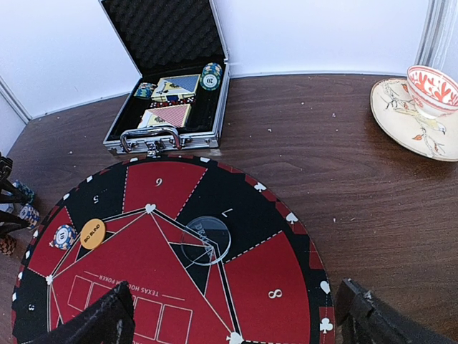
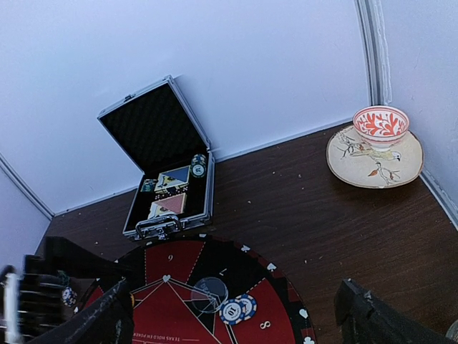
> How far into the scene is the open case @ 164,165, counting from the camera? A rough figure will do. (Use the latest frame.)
622 millimetres
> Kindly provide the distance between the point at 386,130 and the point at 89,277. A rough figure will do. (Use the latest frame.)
552 millimetres
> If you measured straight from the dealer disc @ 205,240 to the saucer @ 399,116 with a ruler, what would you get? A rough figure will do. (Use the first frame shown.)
358 millimetres
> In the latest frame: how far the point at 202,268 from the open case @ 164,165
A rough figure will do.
319 millimetres
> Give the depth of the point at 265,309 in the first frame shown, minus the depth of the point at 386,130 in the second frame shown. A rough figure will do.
-207 millimetres
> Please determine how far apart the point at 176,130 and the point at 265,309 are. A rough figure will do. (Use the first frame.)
260 millimetres
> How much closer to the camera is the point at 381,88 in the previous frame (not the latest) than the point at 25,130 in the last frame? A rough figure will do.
192 millimetres
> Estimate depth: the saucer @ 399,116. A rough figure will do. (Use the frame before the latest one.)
333 millimetres
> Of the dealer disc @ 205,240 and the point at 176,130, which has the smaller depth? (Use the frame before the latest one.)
The dealer disc @ 205,240
